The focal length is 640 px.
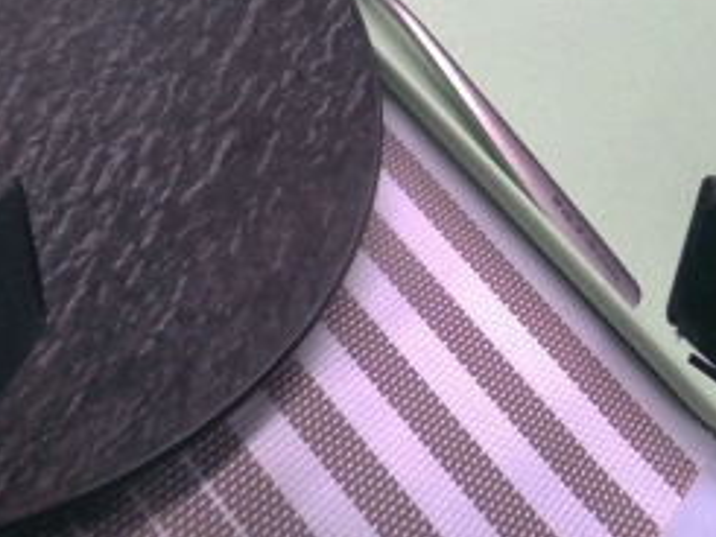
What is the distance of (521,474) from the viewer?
0.160 m

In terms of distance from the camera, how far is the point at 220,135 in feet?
0.506

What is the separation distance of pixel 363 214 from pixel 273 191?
22 mm

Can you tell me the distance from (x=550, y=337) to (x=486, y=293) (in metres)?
0.021

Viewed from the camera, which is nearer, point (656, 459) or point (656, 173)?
point (656, 459)

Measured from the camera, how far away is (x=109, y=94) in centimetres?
15.3

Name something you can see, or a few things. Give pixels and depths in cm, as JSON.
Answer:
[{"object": "plate", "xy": [59, 126], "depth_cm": 14.7}, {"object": "fork", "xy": [486, 126], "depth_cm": 19.0}, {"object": "placemat", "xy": [428, 462], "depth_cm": 15.4}]

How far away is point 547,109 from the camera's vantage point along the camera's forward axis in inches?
7.98

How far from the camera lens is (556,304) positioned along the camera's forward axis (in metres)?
0.183

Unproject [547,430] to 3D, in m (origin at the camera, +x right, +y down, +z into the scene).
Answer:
(0.048, 0.042, 0.167)

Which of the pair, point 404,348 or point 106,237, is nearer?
point 106,237

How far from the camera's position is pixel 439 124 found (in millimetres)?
184

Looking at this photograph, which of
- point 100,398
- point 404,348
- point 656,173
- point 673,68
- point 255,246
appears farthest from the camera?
point 673,68

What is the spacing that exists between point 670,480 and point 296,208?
0.121 metres

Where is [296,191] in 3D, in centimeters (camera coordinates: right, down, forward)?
(-1.5, -1.8, 15.0)

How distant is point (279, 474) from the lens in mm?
143

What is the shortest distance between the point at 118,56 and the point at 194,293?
2.70 inches

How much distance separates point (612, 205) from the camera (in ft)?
0.641
